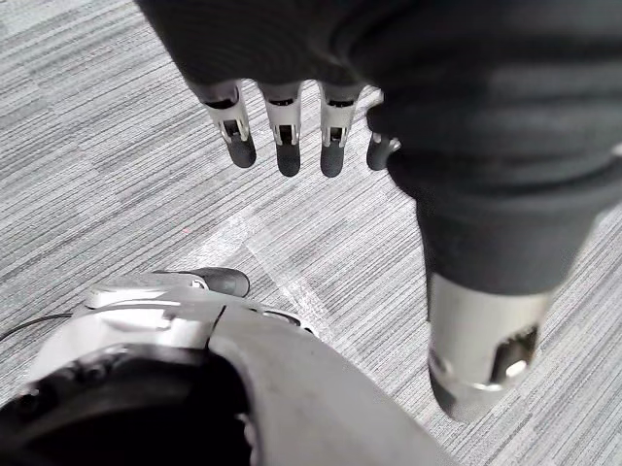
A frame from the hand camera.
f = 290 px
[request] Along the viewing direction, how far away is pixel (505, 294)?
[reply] about 6.4 cm
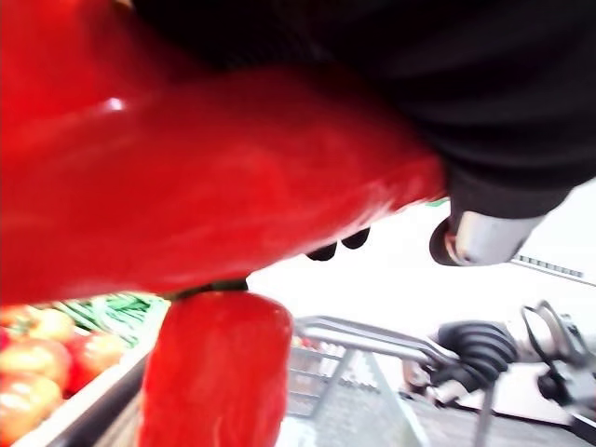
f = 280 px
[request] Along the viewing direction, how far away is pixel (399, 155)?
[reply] about 5.8 cm
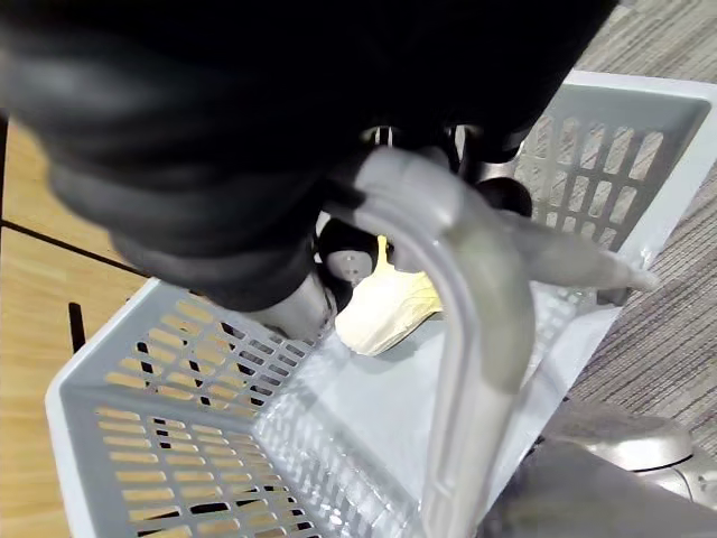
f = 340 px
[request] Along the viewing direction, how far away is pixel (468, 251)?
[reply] about 5.8 cm
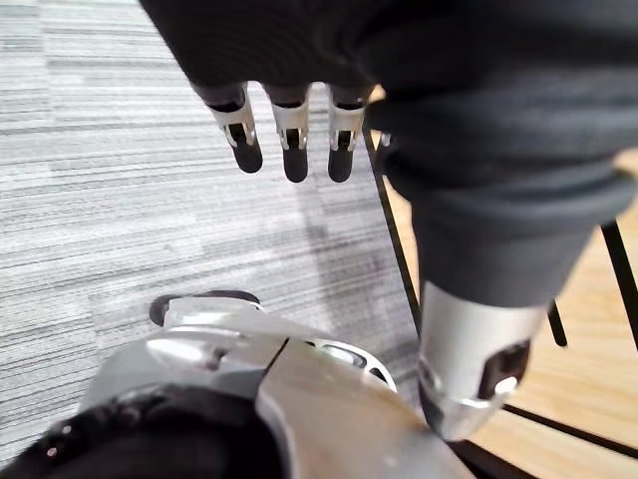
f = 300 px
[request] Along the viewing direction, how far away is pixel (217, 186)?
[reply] about 62.4 cm
